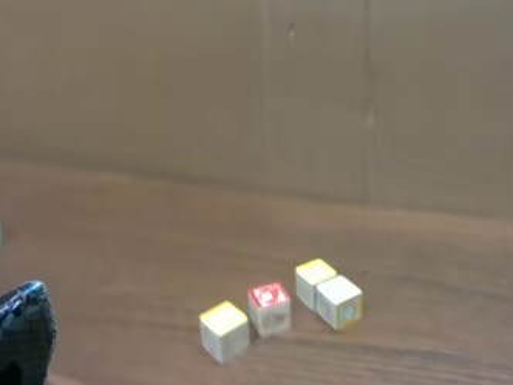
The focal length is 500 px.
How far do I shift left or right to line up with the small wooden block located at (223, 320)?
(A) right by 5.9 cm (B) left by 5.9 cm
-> B
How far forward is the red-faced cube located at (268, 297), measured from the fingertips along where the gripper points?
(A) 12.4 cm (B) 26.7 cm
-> B
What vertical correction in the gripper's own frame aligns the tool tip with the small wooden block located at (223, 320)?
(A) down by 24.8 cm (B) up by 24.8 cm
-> A
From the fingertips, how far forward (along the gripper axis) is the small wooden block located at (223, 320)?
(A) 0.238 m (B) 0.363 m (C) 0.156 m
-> A
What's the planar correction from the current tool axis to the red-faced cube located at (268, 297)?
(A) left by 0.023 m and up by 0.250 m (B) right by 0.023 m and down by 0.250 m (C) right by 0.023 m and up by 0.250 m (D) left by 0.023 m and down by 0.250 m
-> D
